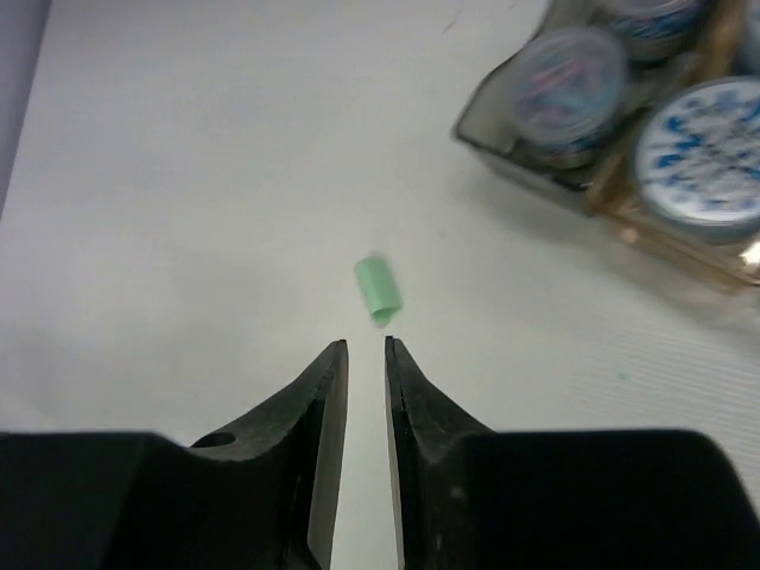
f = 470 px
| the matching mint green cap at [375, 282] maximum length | 5cm. |
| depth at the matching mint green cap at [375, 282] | 33cm. |
